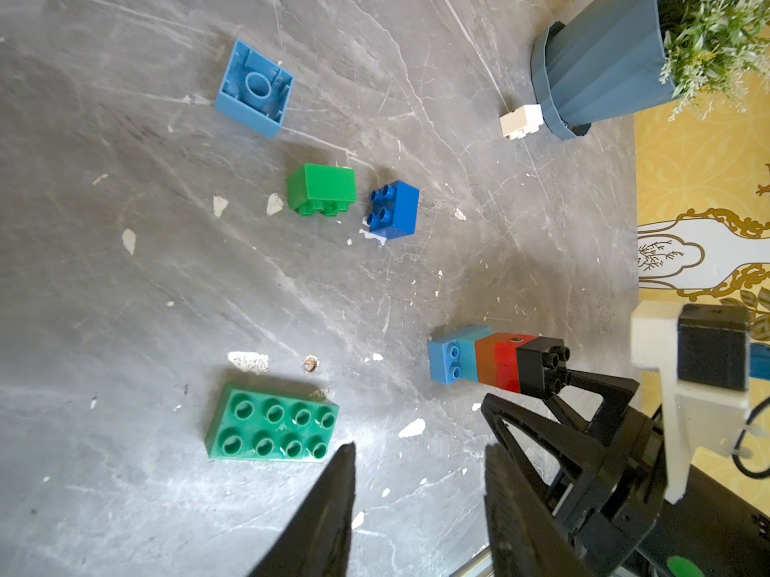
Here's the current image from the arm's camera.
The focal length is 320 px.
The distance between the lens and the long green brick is 6.9 inches.
